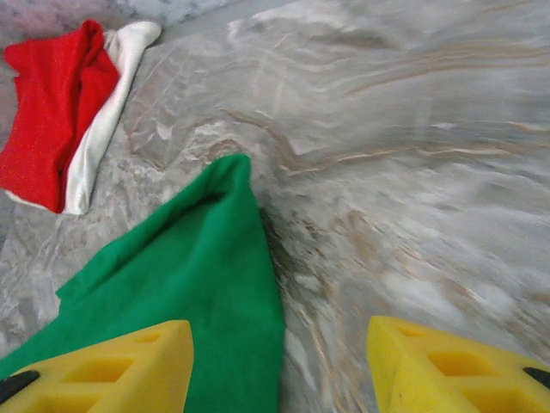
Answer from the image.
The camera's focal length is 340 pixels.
Q: The gripper must shift which way to line up with the cloth at (67, 77), left or right? Tell me briefly.
A: The cloth at (67, 77)? left.
Q: Should the gripper go up or down in the onboard camera view so it's aimed squarely at the cloth at (67, 77)? Tell me briefly.
A: Up in the wrist-cam view.
Q: I need the approach-axis distance from the fingertips to the cloth at (67, 77). Tell me briefly.
A: 12.6 inches or so.
